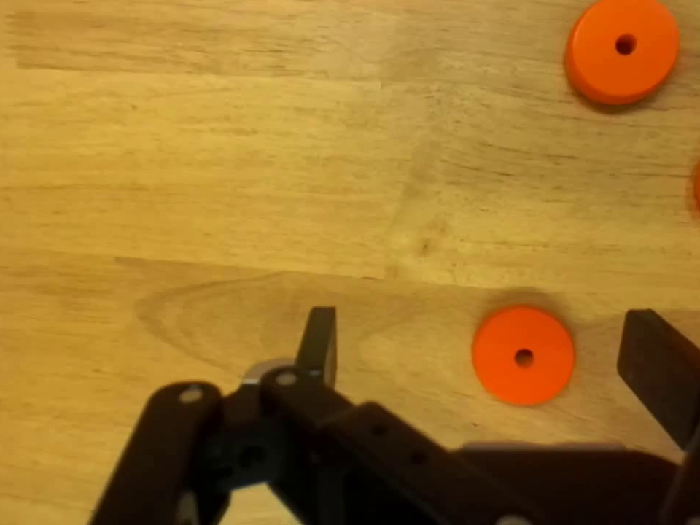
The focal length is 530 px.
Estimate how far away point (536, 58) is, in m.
0.197
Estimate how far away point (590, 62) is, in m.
0.185
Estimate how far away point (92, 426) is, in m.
0.233
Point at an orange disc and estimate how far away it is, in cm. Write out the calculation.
Pixel: (523, 383)
Edge pixels: (471, 355), (575, 355)
Apparent size = 575 - 471 = 104 px
Physical size: about 3.7 cm
Depth = focal length * physical size / apparent size = 530 * 3.7 / 104 = 18.9 cm
